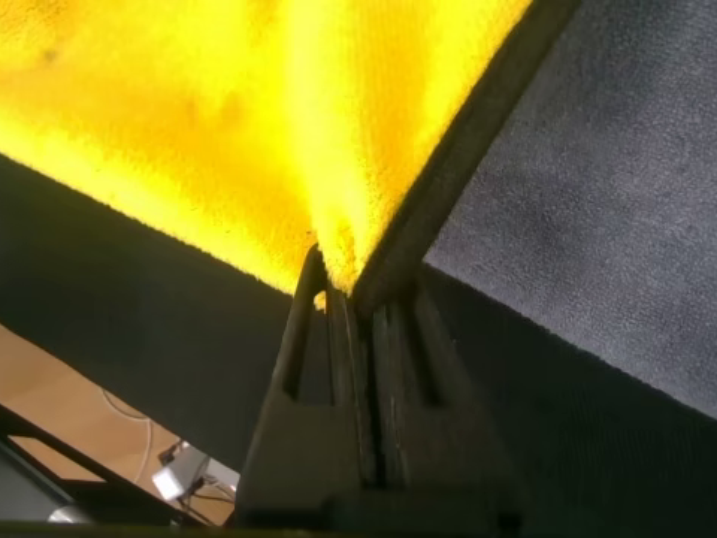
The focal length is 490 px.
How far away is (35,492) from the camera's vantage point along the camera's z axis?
30.7cm

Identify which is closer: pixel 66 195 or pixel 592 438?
pixel 592 438

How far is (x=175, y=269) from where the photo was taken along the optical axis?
259mm

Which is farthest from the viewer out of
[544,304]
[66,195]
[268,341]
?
[66,195]

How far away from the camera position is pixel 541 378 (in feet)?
0.67

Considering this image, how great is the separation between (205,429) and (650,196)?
0.25 m

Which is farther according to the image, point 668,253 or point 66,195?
point 66,195

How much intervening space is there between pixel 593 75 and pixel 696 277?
8.0 cm

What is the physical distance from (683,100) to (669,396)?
10.8cm

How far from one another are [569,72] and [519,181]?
0.04 m

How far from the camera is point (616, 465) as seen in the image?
20.3 cm

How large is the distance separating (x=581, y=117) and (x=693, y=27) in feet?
0.13

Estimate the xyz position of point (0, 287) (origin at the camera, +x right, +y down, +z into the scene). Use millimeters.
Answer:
(-245, 13, 309)

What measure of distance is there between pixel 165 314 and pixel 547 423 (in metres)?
0.20

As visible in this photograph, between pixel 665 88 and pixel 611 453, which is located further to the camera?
pixel 611 453

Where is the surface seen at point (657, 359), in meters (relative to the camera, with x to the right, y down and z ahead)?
(0.113, 0.034, 0.193)

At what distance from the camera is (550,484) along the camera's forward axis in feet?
0.69

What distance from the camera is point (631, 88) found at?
0.576ft

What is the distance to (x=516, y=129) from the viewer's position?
0.627 feet

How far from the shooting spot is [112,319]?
0.924 feet

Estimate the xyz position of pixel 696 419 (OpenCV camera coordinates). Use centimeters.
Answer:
(12.7, 5.7, 19.3)

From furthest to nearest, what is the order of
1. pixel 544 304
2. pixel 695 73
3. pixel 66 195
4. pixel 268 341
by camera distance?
pixel 66 195 > pixel 268 341 > pixel 544 304 > pixel 695 73

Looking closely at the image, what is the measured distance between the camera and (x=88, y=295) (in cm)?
28.4
